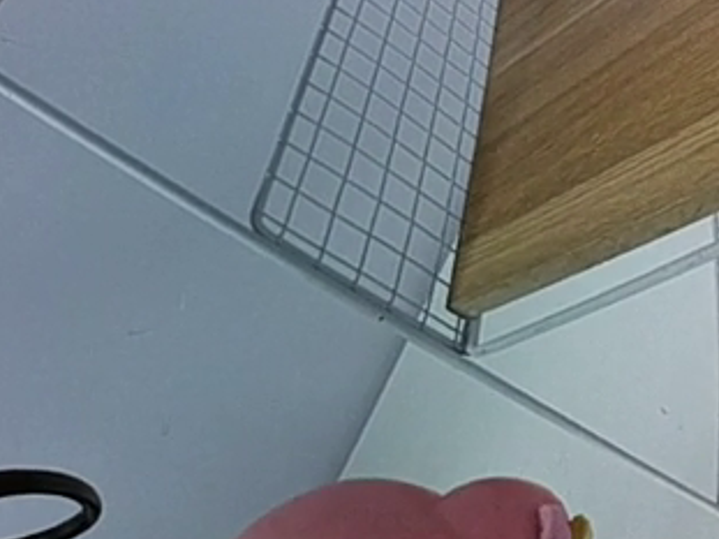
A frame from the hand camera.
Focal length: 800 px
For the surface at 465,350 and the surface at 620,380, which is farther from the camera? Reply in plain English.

Probably the surface at 620,380.

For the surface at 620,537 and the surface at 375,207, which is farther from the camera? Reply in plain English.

Probably the surface at 620,537.

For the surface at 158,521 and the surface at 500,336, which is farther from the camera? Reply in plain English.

Probably the surface at 158,521.

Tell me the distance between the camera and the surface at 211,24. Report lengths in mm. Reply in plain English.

It's roughly 655 millimetres from the lens.

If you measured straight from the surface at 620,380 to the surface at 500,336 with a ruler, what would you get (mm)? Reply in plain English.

The distance is about 300 millimetres.

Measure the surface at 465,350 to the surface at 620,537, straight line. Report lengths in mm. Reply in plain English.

Roughly 270 millimetres in a straight line.

